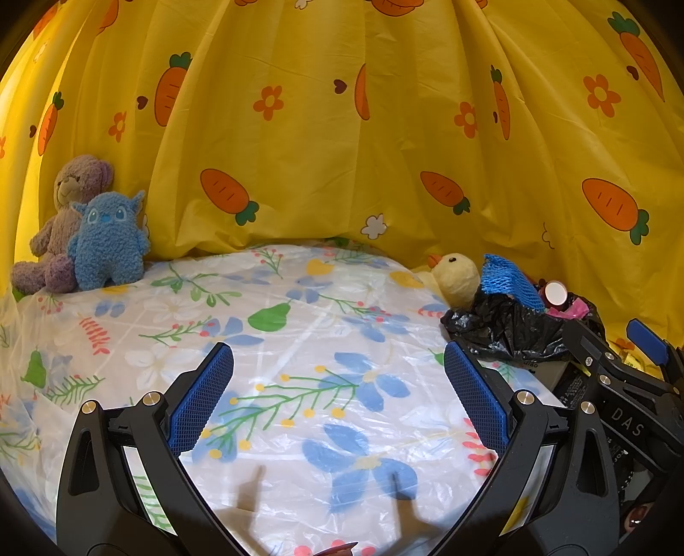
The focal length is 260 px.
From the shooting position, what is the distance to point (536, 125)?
348 mm

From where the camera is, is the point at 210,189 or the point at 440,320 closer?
the point at 440,320

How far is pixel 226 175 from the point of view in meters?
0.53

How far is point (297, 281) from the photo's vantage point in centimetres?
51.1

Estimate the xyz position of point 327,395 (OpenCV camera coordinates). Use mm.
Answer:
(-12, 131, 256)

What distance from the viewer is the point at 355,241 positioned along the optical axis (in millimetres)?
653

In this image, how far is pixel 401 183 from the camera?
2.072 feet

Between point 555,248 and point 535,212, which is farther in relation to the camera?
point 535,212

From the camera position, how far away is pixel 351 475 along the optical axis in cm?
16.8

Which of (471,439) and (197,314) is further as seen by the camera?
(197,314)

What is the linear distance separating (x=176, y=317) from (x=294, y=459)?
11.29 inches

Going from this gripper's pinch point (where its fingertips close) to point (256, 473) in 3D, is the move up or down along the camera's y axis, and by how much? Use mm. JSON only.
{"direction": "down", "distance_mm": 129}

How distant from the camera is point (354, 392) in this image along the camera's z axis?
10.41 inches

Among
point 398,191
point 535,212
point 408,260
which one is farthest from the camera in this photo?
point 408,260

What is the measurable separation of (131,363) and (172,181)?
0.35 m

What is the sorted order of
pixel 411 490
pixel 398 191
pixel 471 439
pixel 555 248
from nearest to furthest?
1. pixel 411 490
2. pixel 471 439
3. pixel 555 248
4. pixel 398 191

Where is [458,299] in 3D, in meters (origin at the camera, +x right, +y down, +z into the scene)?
(0.289, 0.064, 0.579)

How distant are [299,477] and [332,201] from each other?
1.629 ft

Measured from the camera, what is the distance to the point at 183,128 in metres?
0.37

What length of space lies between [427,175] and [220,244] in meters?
0.55

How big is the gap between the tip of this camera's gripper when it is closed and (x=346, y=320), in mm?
273

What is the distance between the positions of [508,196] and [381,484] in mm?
655

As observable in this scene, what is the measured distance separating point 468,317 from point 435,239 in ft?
1.28

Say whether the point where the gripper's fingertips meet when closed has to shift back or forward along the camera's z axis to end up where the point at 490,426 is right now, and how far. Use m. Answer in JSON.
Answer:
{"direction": "back", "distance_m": 0.069}

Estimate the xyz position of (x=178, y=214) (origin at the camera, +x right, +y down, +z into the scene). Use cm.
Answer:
(-33.0, -12.1, 45.4)

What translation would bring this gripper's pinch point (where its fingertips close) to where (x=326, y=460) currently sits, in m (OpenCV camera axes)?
(-0.010, 0.126, 0.051)

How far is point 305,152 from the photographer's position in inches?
19.15
